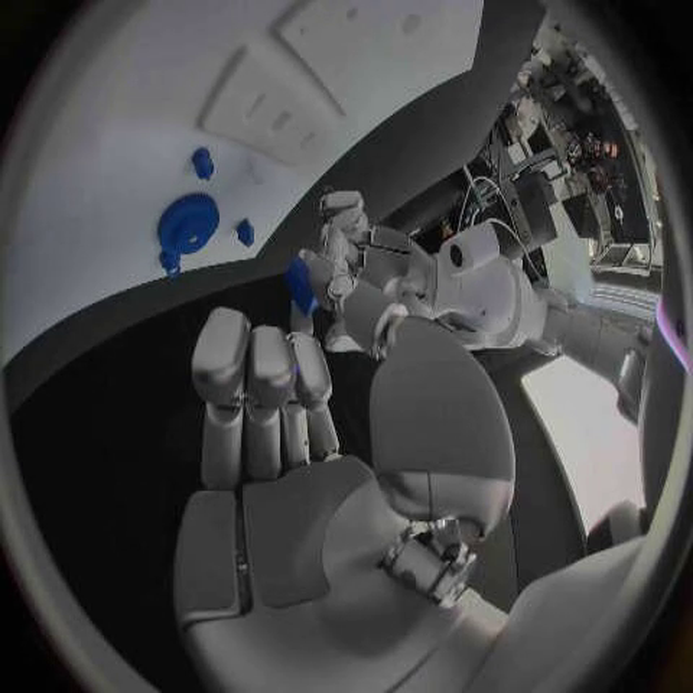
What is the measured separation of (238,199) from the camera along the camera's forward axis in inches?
6.70

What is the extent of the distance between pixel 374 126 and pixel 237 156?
15.6 cm

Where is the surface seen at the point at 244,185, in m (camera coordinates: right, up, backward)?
(-0.096, 0.128, -0.158)

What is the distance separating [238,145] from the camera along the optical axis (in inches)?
4.40

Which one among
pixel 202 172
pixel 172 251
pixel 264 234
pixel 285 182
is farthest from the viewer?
pixel 264 234

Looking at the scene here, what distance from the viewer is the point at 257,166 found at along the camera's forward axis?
0.478 ft

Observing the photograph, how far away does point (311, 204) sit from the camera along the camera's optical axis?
0.283 metres

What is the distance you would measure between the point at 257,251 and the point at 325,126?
21.3 centimetres

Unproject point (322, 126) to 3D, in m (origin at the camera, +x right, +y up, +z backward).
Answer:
(-0.017, 0.163, -0.138)

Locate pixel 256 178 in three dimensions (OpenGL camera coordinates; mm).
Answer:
(-85, 134, -159)

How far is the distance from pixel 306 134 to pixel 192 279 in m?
0.228

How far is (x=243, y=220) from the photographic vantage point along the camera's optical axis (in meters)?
0.205

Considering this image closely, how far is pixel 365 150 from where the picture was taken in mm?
218

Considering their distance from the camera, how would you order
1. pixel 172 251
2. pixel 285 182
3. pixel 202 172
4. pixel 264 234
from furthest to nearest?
pixel 264 234
pixel 285 182
pixel 172 251
pixel 202 172

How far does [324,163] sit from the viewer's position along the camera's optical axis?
19.7cm

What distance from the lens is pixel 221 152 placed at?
107 millimetres

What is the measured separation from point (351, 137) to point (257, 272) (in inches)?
12.24

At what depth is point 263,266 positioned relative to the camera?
397 mm

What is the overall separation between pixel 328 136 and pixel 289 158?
0.044 m

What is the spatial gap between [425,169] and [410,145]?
0.525 feet

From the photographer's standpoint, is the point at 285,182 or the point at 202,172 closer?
the point at 202,172

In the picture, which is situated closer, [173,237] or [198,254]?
[173,237]
